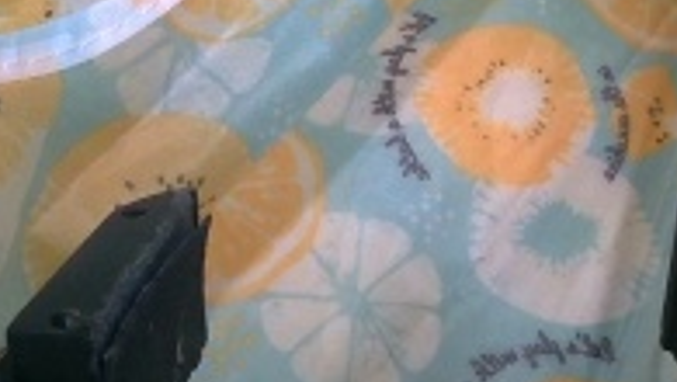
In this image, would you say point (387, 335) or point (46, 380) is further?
point (387, 335)

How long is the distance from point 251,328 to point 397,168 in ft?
0.171

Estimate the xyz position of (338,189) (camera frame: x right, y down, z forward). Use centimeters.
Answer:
(0.0, 0.0, 18.1)

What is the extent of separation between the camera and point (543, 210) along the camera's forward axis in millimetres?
183

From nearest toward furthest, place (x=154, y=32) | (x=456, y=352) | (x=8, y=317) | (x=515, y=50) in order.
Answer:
(x=8, y=317), (x=154, y=32), (x=456, y=352), (x=515, y=50)

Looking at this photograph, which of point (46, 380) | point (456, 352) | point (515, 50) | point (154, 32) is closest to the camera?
point (46, 380)

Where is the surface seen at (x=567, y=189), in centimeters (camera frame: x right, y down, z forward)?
(5.8, 0.0, 18.6)

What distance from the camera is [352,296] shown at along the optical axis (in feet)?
0.561

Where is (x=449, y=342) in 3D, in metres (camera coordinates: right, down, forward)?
(0.025, 0.034, 0.169)

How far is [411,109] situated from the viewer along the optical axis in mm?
191

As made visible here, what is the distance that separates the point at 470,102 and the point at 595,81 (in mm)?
36

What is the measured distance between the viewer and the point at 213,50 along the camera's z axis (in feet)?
0.507

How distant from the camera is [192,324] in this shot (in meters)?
0.097

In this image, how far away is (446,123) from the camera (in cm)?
19.0

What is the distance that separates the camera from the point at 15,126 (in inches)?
4.82

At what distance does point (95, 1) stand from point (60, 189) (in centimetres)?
3.9

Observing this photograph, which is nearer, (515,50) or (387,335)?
(387,335)

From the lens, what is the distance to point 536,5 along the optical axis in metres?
0.207

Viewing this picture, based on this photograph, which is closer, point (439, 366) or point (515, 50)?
point (439, 366)

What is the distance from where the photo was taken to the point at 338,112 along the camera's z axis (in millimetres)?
189
